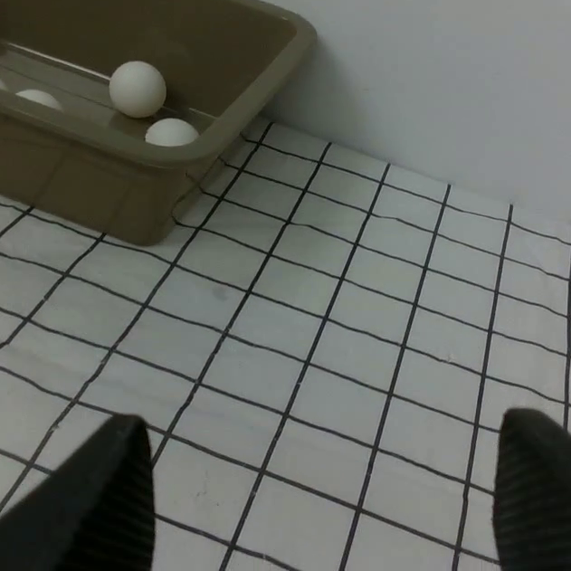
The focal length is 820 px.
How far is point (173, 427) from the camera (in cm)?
39.5
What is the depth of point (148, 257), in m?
0.487
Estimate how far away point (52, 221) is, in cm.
49.6
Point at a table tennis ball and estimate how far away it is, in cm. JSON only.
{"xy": [135, 83], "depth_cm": 58.1}
